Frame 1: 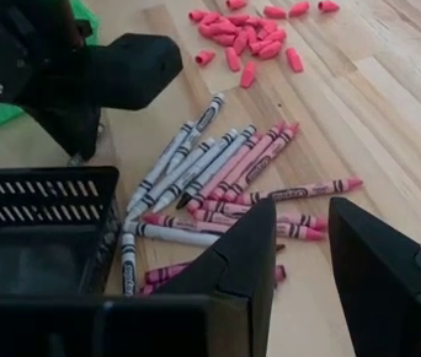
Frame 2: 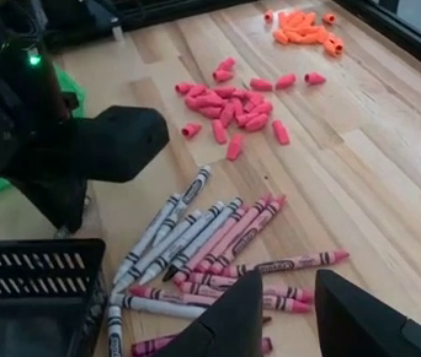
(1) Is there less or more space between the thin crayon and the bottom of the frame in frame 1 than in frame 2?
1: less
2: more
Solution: 2
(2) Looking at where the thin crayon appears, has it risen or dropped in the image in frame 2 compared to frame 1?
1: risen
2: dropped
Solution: 2
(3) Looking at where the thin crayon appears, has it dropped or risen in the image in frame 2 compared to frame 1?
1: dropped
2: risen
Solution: 1
